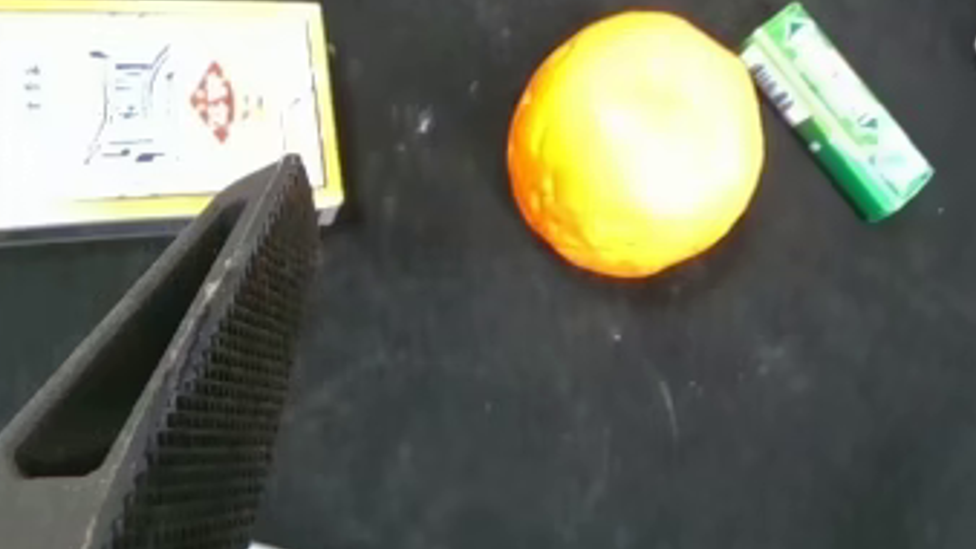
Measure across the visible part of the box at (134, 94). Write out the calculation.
Actual size: about 6.3 cm
Endpoints: (134, 1), (134, 235)
Size in the image = 235 - 1 = 234 px
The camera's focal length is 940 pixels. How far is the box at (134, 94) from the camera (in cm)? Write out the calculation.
Distance = focal length * actual size / size in the image = 940 * 6.3 / 234 = 25.3 cm
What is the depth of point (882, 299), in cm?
32.8
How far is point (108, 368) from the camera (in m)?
0.084
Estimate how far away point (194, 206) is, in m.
0.236
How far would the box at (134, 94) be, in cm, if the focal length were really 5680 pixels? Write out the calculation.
Distance = focal length * actual size / size in the image = 5680 * 6.3 / 234 = 152.9 cm
